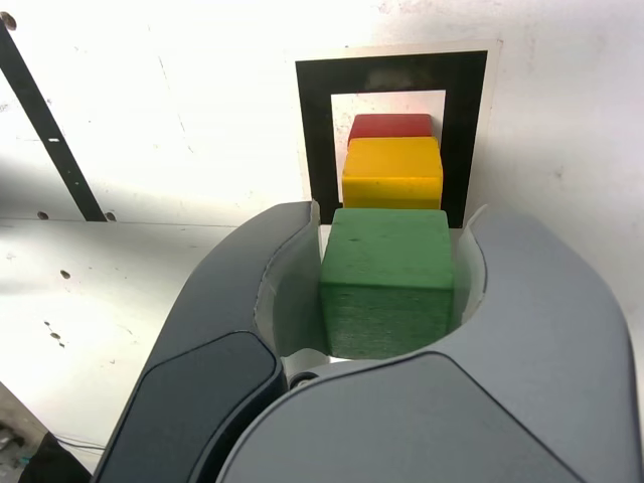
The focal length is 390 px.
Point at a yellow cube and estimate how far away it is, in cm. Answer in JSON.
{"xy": [389, 171], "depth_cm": 16.1}
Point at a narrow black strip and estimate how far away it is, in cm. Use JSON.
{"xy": [16, 72], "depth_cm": 24.5}
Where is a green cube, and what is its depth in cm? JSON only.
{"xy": [387, 269], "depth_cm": 11.8}
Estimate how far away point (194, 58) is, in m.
0.22
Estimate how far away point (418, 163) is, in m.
0.16
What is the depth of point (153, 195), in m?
0.28
